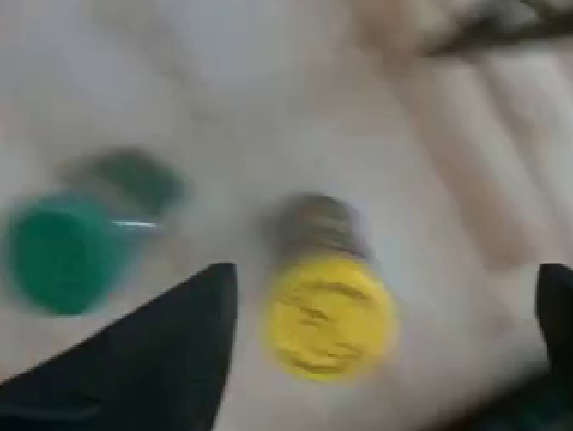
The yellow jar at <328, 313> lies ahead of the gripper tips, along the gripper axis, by 7.8 cm.
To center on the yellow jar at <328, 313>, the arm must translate left.
